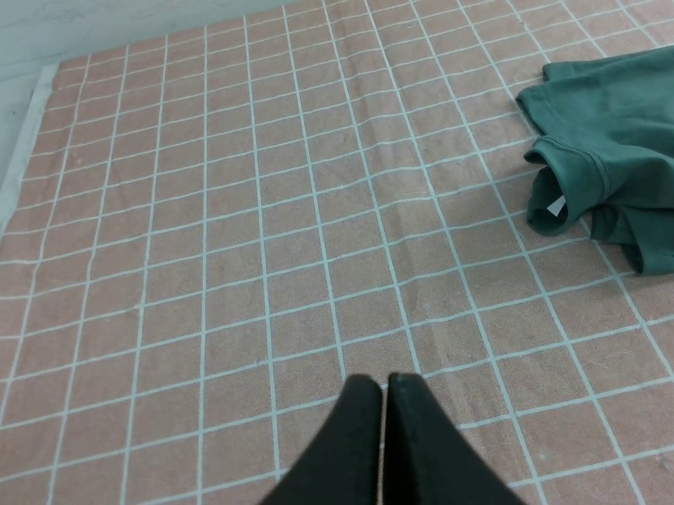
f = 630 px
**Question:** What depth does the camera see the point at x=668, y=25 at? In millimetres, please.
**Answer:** 590 millimetres

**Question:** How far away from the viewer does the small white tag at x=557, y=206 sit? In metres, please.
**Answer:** 0.417 metres

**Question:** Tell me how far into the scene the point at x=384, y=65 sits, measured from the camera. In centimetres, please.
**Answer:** 64.8 centimetres

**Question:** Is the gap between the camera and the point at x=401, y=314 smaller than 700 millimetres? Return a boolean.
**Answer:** true

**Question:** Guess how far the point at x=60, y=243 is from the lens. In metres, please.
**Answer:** 0.567 metres

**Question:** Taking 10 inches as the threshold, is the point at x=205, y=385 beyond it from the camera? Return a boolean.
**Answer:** true

